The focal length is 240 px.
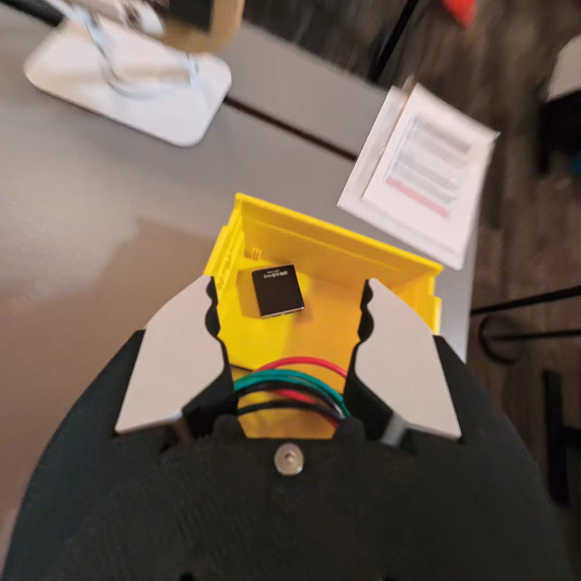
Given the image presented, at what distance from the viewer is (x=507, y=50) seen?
1.917 meters

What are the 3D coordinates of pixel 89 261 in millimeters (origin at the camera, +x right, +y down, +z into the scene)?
(-226, -33, 274)

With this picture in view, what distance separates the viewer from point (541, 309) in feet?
4.397

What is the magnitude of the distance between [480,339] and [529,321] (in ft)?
1.165

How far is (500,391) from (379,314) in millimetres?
1505

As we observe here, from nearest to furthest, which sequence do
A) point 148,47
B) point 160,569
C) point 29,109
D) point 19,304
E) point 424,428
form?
point 160,569 < point 424,428 < point 19,304 < point 29,109 < point 148,47

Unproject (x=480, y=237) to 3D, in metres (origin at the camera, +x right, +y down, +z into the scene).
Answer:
(1.077, -0.303, 1.383)

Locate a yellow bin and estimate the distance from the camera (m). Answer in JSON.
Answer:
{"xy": [330, 248], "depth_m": 0.255}

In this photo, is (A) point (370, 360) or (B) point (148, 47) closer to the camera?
(A) point (370, 360)

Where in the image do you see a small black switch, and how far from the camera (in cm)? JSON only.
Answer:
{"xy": [276, 290], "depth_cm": 28.8}

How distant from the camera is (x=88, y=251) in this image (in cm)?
27.7

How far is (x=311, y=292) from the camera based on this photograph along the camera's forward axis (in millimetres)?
315

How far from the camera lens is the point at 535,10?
7.115 feet

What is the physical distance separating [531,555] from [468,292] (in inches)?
15.85

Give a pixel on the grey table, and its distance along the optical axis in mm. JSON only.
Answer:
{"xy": [94, 188], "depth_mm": 296}

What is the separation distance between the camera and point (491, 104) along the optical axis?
1704mm

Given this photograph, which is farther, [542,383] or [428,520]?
[542,383]

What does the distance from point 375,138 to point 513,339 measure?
4.260ft

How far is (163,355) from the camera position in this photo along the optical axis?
7.8cm

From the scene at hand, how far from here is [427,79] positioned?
1.632 m
